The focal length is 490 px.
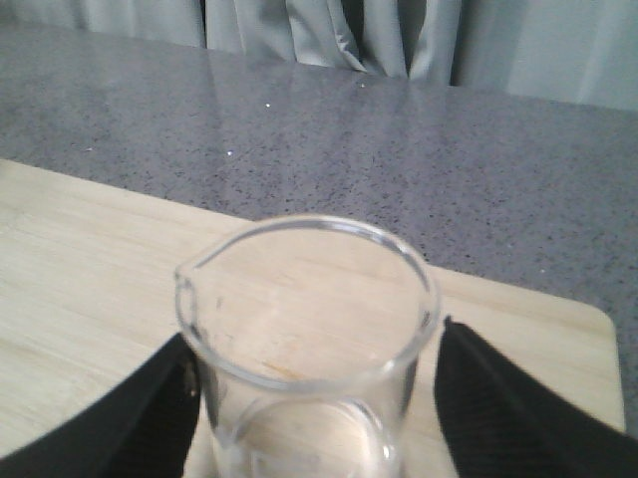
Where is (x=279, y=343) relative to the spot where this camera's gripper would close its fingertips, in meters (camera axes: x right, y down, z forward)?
(-0.014, 0.003, 0.030)

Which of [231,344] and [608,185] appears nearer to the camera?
[231,344]

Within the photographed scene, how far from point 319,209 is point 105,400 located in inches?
7.64

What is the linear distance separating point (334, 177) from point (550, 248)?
0.128 meters

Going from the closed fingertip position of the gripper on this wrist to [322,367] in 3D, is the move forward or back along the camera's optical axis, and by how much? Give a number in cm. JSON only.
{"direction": "forward", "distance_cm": 2.9}

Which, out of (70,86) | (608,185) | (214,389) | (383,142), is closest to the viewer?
(214,389)

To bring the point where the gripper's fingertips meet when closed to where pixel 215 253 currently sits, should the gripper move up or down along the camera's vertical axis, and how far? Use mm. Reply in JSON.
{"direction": "up", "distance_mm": 26}

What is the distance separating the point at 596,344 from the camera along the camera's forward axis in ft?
0.531

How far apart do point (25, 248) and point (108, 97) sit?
0.259 meters

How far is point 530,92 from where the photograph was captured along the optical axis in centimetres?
46.5

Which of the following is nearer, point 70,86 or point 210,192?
point 210,192

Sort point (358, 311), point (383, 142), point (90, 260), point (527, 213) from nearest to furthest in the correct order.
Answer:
point (358, 311)
point (90, 260)
point (527, 213)
point (383, 142)

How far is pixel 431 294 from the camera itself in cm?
16.8

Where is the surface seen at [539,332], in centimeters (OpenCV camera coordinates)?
(7.3, 3.5, 16.6)

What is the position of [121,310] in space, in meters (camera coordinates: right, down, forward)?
(-0.070, 0.029, 0.171)

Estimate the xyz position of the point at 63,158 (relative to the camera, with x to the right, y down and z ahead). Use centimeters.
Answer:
(-16.6, -4.4, 31.5)

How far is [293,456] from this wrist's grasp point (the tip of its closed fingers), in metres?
0.026

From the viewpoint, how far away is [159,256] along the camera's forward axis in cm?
19.8

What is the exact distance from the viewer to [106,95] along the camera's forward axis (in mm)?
424

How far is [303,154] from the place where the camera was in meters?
0.330

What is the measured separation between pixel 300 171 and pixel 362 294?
185 mm

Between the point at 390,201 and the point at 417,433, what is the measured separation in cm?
16.2

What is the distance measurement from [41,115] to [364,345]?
1.143 ft

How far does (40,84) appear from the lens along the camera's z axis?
44.7 cm

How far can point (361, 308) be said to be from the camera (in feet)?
0.452

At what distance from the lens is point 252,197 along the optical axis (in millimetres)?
278

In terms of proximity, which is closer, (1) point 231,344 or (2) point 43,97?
(1) point 231,344
